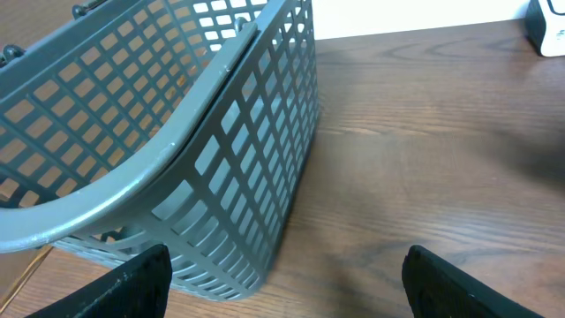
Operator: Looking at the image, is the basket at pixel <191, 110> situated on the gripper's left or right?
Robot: That's left.
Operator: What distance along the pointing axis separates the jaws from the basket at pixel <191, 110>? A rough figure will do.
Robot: Looks like 3 in.
